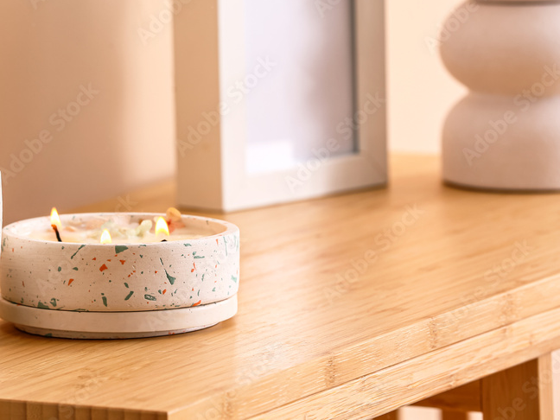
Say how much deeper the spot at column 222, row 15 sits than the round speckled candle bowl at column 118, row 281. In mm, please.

240

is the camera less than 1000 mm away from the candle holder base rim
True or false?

True.

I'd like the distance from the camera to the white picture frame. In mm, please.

1046

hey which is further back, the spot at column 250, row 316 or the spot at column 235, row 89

spot at column 235, row 89

